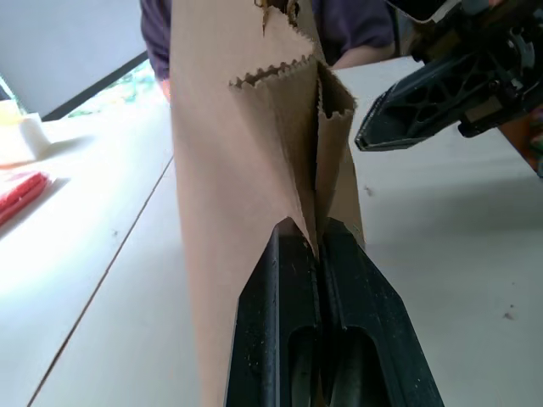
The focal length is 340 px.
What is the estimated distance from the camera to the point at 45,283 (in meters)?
0.302

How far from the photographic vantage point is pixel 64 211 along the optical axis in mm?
395

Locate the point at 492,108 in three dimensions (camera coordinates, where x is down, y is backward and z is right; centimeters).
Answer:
(-4.7, -16.2, 10.8)

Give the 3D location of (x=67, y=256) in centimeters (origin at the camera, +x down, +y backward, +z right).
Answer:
(5.2, -32.6, -20.1)

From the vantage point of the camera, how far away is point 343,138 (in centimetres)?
6.1

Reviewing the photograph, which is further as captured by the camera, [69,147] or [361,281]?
[69,147]

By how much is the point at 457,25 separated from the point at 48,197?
0.470m

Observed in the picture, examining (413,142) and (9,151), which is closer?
(413,142)

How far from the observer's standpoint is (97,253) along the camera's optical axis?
1.052ft

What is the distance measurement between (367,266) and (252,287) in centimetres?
2.4

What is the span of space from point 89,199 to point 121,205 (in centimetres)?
5.9

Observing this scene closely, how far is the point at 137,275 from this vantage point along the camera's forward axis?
0.288 metres

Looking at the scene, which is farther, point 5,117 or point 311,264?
point 5,117

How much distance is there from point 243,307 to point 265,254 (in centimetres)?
1.3

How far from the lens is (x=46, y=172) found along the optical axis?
1.606ft

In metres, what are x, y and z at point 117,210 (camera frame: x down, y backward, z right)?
(0.008, -0.373, -0.172)

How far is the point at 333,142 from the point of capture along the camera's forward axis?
0.200ft

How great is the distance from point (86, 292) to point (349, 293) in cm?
28.7

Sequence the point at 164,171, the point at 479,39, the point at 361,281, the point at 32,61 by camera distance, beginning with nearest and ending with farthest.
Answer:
the point at 361,281 → the point at 479,39 → the point at 164,171 → the point at 32,61

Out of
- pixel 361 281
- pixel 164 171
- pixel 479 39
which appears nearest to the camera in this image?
pixel 361 281

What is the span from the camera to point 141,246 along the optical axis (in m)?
0.317

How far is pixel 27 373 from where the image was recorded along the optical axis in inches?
9.23
